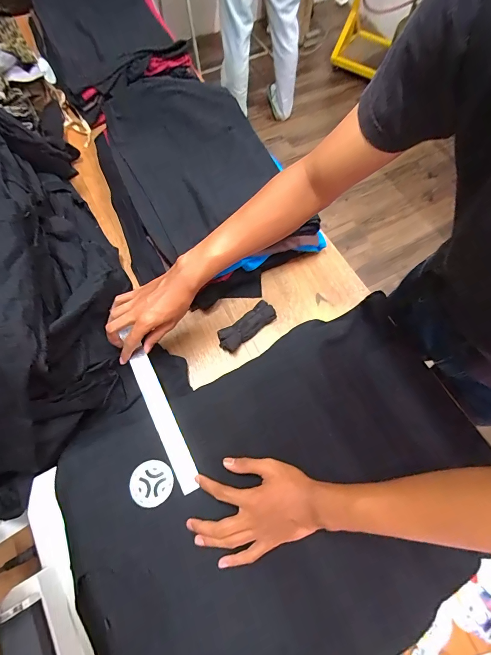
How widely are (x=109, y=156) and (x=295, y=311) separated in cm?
62.5

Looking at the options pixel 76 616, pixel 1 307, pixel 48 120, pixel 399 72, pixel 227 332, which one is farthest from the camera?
pixel 48 120

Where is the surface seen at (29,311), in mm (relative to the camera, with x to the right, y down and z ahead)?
(-255, -19, 377)

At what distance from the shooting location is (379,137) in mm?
333

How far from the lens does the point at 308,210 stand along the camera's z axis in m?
0.455

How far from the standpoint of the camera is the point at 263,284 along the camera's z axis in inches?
27.65

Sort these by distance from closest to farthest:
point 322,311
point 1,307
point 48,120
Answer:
1. point 1,307
2. point 322,311
3. point 48,120

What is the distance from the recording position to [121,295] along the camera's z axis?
1.688 feet

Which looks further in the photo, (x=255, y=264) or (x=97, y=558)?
(x=255, y=264)

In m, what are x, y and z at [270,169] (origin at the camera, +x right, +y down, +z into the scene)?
(0.062, -0.387, 0.784)

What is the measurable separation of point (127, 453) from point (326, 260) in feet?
1.846

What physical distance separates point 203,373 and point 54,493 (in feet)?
0.972

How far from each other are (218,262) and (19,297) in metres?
0.256

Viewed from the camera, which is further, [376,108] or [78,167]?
[78,167]

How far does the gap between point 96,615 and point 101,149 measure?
0.951 metres

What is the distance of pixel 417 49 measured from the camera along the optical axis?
10.40 inches

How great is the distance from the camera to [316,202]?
0.446 meters

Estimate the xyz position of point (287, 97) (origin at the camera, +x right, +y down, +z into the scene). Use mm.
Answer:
(251, -1387, 1933)

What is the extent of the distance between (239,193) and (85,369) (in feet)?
1.703

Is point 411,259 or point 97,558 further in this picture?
point 411,259

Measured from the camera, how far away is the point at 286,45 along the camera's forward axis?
5.778ft

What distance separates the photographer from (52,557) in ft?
1.407

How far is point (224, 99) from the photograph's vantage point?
0.778 m
